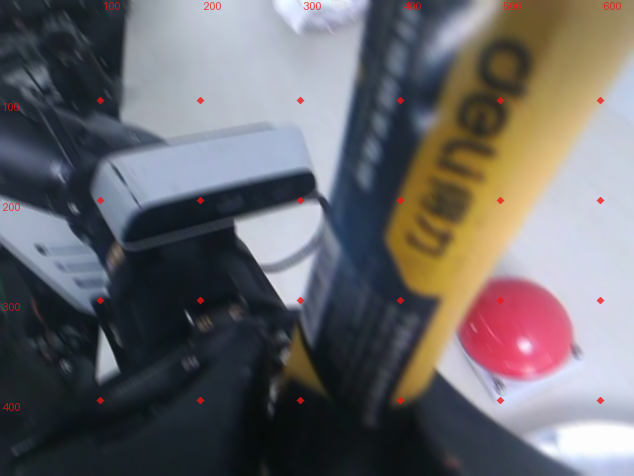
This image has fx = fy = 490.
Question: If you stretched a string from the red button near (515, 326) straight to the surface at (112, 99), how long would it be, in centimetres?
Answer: 91.4

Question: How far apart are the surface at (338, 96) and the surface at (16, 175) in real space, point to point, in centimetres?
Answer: 62.6

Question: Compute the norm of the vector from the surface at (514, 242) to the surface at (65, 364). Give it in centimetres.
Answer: 49.5

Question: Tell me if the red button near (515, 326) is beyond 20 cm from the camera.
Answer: Yep

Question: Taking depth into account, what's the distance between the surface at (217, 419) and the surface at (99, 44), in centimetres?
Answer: 135.5

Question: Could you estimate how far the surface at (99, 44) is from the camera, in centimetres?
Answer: 123.3

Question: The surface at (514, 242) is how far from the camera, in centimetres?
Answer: 53.1

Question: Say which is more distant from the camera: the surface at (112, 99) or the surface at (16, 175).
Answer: surface at (112, 99)

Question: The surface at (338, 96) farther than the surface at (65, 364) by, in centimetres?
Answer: 30.7

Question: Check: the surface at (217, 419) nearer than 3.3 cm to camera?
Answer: Nope

